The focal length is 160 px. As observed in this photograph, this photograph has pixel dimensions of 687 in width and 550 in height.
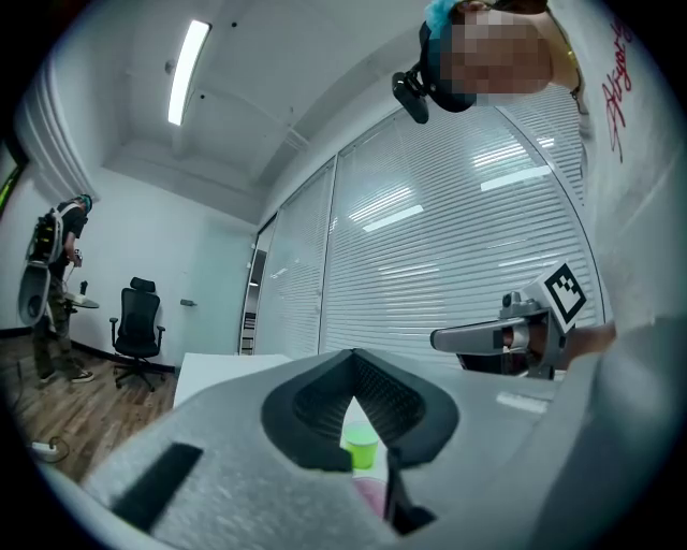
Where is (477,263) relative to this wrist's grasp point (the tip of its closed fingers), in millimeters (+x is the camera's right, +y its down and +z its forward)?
(404, -86, 334)

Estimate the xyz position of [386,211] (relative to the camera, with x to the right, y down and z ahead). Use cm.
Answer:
(17.8, -30.8, 74.7)

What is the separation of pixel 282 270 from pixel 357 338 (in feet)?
3.28

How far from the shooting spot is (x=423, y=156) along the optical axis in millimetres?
667

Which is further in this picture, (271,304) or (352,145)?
(271,304)

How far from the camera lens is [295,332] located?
1008 mm

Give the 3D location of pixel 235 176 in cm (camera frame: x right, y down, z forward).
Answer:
(-222.5, -188.4, 244.3)

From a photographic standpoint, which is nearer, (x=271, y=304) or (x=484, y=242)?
(x=484, y=242)

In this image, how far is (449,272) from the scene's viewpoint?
503mm

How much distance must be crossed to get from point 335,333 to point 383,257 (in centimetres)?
44.4

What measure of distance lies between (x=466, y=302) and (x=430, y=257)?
204mm

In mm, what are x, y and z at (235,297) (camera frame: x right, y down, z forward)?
(-1834, 372, 2235)

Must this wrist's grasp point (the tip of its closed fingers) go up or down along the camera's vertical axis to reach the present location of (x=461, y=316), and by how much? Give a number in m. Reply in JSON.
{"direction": "down", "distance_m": 0.083}

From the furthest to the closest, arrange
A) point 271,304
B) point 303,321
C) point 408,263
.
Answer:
point 271,304 → point 303,321 → point 408,263

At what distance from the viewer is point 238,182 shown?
2492 mm

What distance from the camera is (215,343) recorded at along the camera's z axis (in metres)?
1.86

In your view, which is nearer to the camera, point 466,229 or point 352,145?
point 466,229

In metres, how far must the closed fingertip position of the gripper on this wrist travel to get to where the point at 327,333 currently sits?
0.76

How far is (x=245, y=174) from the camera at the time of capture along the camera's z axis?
2.58m

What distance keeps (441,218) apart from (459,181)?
0.19m

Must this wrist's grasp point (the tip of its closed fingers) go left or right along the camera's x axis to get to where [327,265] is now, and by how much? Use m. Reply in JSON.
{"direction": "left", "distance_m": 0.141}

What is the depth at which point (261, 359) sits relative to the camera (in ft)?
2.77

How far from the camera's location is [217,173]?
2.18 m

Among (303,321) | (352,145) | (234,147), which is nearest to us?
(303,321)

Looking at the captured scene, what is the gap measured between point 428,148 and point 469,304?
0.77 meters

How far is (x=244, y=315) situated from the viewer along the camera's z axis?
2266mm

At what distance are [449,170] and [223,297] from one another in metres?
2.95
